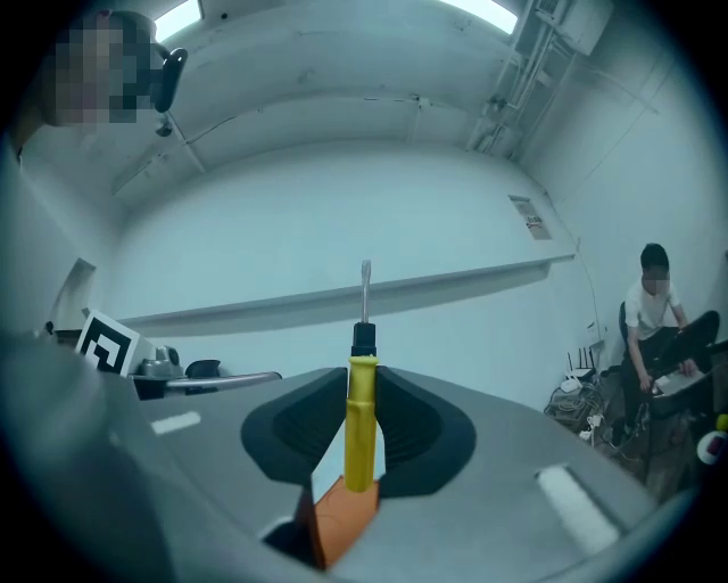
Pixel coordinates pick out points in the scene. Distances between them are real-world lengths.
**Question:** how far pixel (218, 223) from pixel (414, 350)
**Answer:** 1.673 meters

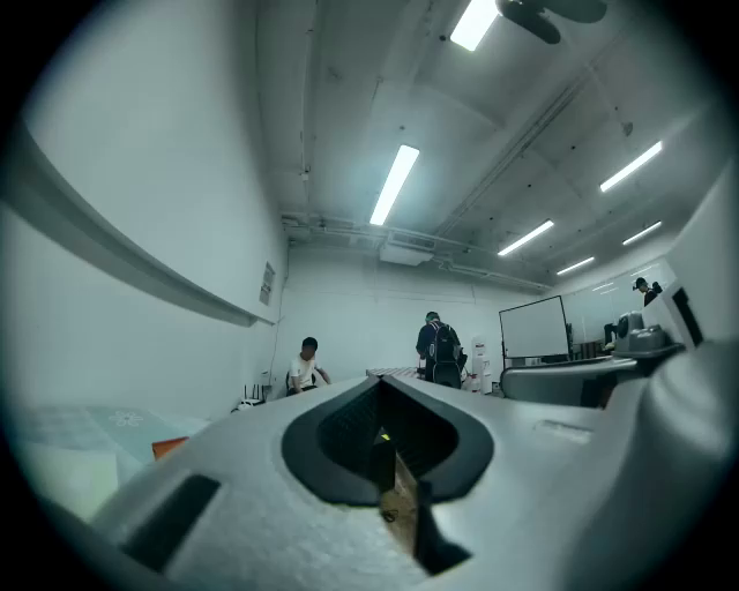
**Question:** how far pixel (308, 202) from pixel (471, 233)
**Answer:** 3.239 meters

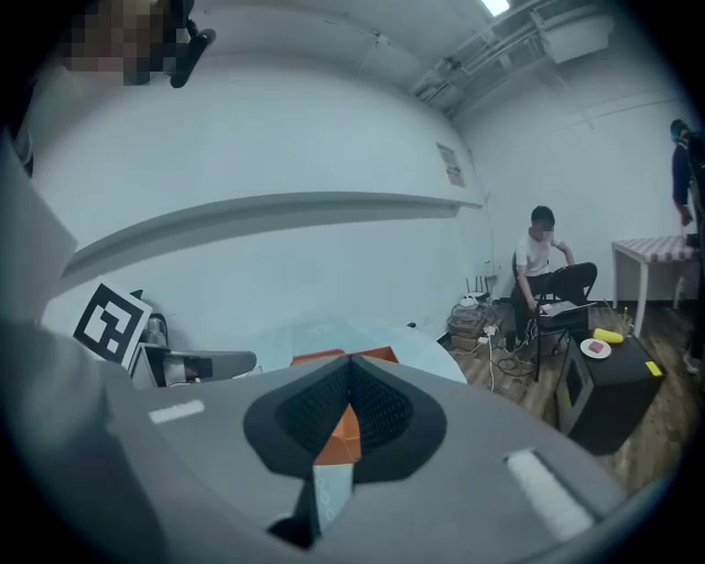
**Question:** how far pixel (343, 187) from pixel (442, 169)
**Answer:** 1.259 meters

